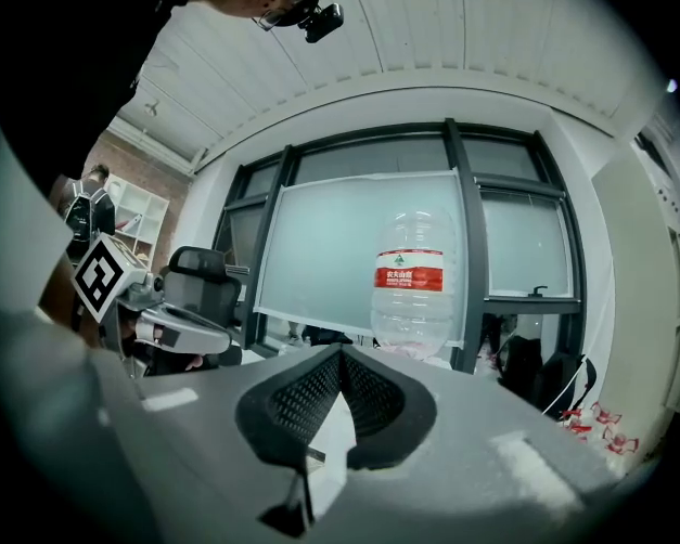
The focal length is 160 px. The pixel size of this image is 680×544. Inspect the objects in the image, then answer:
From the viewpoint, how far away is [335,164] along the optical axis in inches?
54.99

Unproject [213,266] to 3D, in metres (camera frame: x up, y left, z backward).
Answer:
(0.030, 0.748, -0.830)

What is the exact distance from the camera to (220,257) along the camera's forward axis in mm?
835

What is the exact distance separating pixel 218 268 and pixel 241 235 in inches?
39.26

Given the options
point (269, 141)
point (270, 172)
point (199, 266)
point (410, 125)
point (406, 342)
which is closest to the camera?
point (406, 342)

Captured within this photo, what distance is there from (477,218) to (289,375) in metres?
1.185

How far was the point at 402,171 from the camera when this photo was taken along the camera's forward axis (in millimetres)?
1147

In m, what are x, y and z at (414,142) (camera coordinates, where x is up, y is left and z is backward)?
(1.152, -0.669, -1.151)

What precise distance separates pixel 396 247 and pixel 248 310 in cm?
138.6

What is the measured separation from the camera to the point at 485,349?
756 millimetres

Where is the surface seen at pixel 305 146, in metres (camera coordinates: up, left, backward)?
(1.351, 0.377, -1.489)

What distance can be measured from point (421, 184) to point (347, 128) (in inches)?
36.71

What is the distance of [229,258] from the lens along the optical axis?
168.5 centimetres

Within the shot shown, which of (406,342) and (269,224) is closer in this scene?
(406,342)

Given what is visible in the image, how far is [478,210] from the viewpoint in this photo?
0.791m

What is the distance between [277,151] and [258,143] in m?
0.240

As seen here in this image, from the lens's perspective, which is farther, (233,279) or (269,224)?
(269,224)

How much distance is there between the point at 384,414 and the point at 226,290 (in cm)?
105.9

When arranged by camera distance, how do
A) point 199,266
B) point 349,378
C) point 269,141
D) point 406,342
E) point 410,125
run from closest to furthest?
point 349,378
point 406,342
point 199,266
point 410,125
point 269,141

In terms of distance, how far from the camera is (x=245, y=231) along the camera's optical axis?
1.643m

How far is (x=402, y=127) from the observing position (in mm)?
1103

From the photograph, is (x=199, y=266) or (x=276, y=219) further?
(x=276, y=219)

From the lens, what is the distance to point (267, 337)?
1.418m
